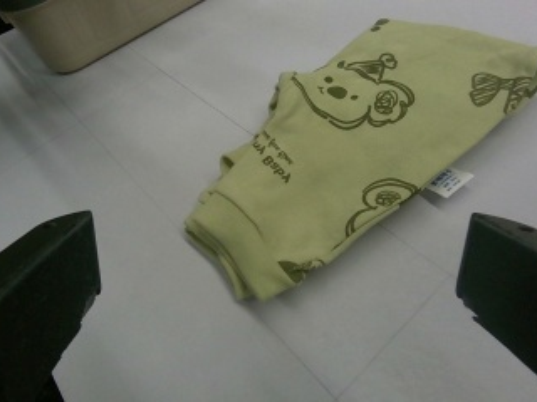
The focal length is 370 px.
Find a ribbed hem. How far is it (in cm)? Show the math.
Location: (222, 230)
Edges: (203, 205), (272, 296)
Size in pixels = √((272 − 203)² + (296 − 205)²) = 114 px
True size ≈ 6.6 cm
Distance = focal length × true size ÷ size in pixels = 370 × 6.6 ÷ 114 = 21.4 cm
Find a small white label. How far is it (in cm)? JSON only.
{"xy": [452, 180], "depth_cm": 22.3}
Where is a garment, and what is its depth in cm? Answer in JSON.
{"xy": [378, 118], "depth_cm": 24.0}
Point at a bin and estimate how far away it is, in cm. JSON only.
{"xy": [74, 29], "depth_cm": 35.0}
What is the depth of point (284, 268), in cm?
19.4
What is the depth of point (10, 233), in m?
0.271
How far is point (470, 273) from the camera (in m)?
0.088
